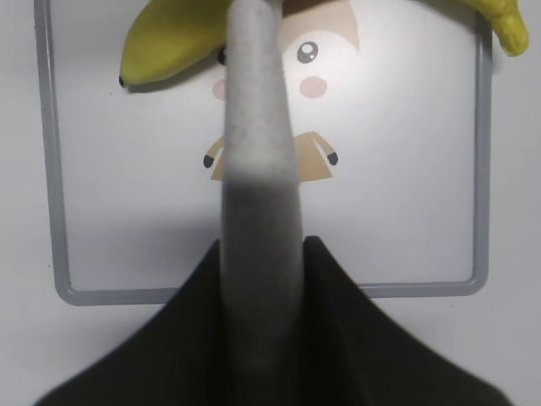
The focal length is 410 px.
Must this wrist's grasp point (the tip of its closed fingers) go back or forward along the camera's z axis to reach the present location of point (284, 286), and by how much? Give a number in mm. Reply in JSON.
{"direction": "back", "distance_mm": 29}

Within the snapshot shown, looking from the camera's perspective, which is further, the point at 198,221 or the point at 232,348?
the point at 198,221

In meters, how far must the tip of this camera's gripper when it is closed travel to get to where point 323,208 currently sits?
0.095

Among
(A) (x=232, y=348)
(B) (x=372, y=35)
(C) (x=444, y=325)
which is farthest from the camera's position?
(C) (x=444, y=325)

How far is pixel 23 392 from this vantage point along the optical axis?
0.234m

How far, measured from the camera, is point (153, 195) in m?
0.213

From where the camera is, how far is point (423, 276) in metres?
0.215

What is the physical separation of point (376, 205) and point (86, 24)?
0.169 metres

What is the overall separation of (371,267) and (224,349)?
133 mm

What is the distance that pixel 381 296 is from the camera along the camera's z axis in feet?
0.713

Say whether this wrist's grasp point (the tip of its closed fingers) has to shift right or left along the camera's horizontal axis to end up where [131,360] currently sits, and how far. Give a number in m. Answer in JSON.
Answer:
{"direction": "left", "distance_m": 0.021}

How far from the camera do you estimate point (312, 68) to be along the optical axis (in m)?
0.203

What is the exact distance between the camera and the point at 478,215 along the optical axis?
0.210 metres

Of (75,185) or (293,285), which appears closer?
(293,285)

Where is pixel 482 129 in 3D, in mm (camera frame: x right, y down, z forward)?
(103, -28, 205)

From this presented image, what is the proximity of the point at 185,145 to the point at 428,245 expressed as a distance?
133mm

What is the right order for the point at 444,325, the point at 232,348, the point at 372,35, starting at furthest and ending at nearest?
the point at 444,325 → the point at 372,35 → the point at 232,348

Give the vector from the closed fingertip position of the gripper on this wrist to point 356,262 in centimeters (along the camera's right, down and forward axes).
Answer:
(4.5, 1.3, 9.3)

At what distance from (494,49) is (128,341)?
0.207 m

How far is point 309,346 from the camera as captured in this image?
100mm

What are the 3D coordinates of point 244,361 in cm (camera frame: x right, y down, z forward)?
(-0.6, 3.7, 8.9)

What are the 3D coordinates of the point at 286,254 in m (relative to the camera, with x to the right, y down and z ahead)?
(0.003, 0.015, 0.094)

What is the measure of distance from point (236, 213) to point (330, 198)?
0.395ft

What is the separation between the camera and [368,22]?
200 mm

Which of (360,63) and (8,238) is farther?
(8,238)

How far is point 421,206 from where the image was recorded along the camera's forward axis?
210 mm
